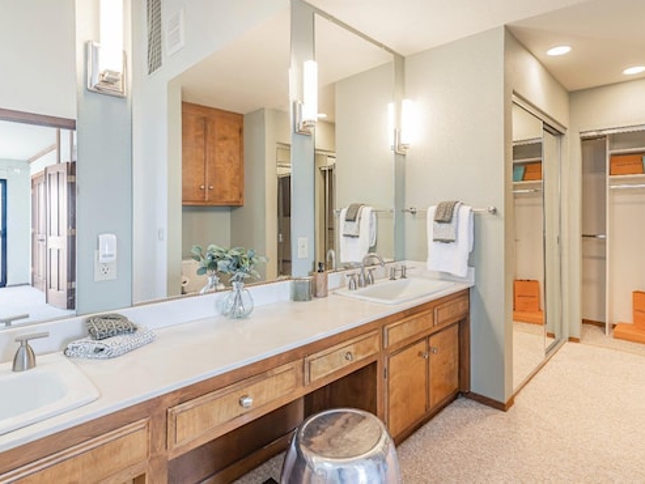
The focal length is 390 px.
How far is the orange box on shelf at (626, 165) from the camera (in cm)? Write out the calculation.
Endpoints: (609, 165), (643, 163)
Actual size ≈ 34.2 cm
Apparent size = sqrt((643 - 609)^2 + (165 - 163)^2) = 34 px
Distance from the camera = focal length * actual size / apparent size = 390 * 34.2 / 34 = 392.3 cm
